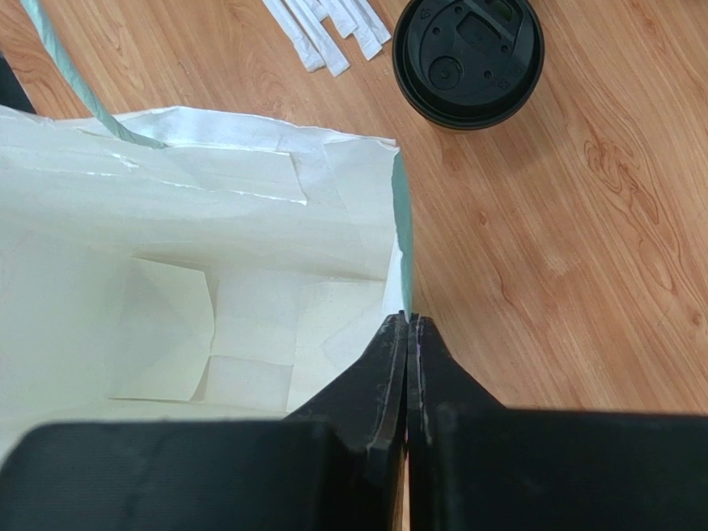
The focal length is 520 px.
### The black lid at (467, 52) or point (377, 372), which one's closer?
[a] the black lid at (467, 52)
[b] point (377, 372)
[b]

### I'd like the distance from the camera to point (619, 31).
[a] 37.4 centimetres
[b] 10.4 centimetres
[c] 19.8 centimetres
[a]

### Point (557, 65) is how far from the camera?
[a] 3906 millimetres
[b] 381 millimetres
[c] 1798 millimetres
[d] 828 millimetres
[b]

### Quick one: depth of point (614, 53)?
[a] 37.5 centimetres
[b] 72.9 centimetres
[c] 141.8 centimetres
[a]

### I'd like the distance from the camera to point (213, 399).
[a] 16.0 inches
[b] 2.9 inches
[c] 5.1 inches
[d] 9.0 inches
[a]

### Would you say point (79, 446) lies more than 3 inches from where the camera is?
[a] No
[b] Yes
[a]

